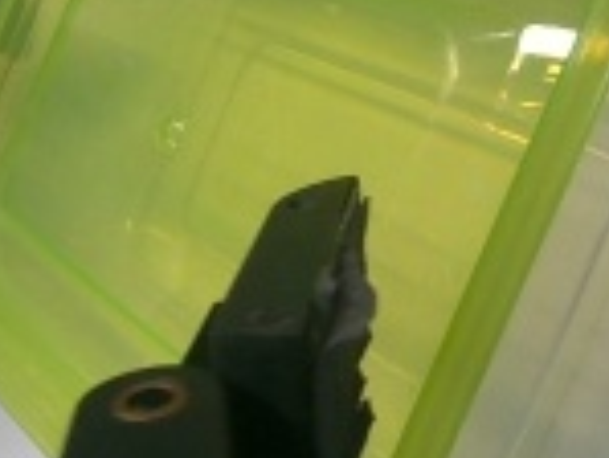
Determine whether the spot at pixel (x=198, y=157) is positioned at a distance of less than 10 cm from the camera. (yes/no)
No.
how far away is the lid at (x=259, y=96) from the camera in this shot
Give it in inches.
7.4 in.
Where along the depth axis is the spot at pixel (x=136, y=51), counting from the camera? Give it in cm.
19.6 cm.
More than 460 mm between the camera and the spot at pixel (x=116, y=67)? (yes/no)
No.
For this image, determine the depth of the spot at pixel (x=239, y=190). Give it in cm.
19.3 cm.
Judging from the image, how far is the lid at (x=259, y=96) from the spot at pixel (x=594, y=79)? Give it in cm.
11.0 cm.
